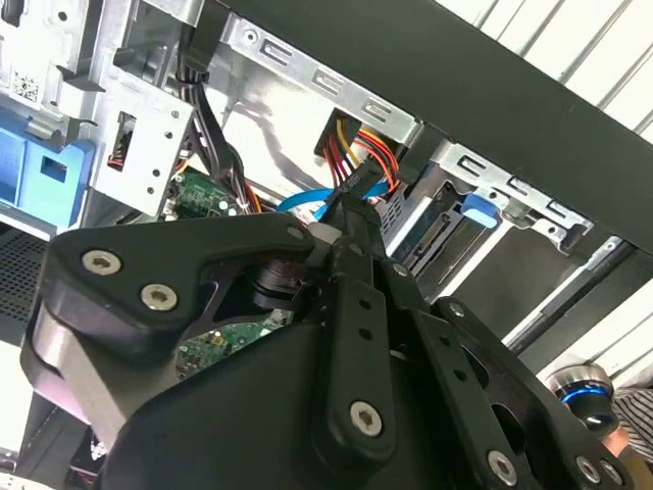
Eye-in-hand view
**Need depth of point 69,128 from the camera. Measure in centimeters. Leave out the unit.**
17.8

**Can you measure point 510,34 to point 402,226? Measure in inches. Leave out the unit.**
7.5

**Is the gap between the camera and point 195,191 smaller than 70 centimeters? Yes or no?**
yes

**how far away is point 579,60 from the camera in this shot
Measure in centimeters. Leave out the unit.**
30.0

